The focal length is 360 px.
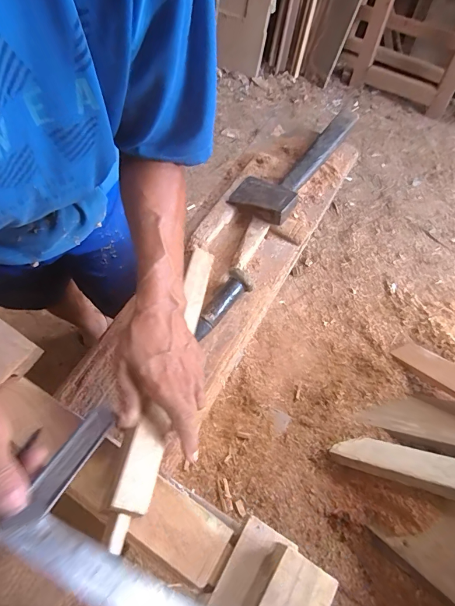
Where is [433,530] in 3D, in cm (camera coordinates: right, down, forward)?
(43.9, 48.7, 76.9)

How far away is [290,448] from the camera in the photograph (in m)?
1.021

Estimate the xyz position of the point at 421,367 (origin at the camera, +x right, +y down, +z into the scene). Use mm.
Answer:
(603, 202, 1118)

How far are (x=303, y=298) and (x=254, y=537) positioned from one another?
102.8cm

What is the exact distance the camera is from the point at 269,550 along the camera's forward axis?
39.1 cm

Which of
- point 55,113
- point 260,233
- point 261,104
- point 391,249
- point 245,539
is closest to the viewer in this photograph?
point 55,113

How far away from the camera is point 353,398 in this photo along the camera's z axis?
110.8 centimetres

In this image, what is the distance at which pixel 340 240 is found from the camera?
147.2cm

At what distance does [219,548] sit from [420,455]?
71.2 cm

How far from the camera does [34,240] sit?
1.784 feet

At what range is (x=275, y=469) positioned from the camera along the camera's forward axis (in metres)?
0.990

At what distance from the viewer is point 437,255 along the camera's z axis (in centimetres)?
143.1

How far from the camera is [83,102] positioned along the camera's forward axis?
0.290 m

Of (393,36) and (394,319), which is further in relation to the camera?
(393,36)

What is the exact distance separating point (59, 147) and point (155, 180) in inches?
4.55

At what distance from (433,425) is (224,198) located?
81.3 cm

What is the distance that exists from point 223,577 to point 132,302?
38.3 centimetres

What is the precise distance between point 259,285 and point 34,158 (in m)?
0.386

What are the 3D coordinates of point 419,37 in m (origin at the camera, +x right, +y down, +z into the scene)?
(0.865, -1.196, 1.620)

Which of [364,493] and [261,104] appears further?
[261,104]

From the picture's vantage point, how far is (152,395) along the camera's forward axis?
1.224 ft

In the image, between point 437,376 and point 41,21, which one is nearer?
point 41,21

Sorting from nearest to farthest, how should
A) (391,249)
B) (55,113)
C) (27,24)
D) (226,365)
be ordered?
(27,24), (55,113), (226,365), (391,249)
